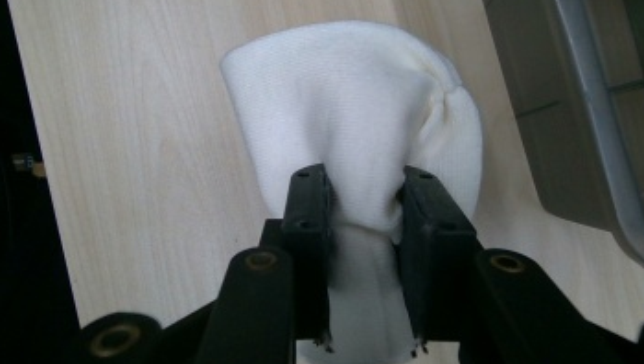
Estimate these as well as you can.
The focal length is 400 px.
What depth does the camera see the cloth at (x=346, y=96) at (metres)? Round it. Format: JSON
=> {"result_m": 0.08}
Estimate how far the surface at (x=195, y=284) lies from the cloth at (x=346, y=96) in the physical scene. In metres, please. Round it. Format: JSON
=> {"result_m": 0.17}
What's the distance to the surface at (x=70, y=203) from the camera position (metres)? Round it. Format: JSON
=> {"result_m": 0.22}
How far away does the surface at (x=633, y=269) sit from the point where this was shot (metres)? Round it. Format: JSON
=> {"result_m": 0.21}
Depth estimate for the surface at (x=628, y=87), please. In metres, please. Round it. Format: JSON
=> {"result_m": 0.20}
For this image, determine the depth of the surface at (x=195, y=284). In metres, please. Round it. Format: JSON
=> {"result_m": 0.22}
